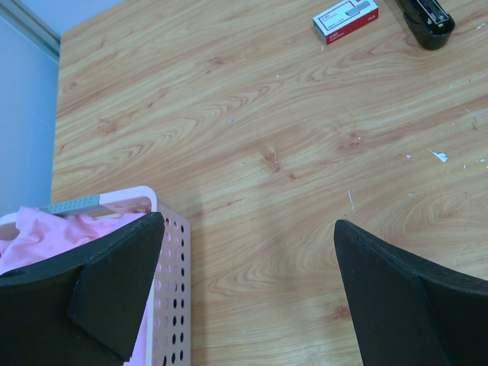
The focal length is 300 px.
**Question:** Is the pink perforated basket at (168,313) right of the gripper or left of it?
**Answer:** left

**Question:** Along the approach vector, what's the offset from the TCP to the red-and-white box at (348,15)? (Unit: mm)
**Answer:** approx. 307 mm

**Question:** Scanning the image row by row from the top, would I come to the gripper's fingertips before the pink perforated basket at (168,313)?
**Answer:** yes

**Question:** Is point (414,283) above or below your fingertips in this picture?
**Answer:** below

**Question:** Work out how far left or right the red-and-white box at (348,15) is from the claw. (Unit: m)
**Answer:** right 0.114 m

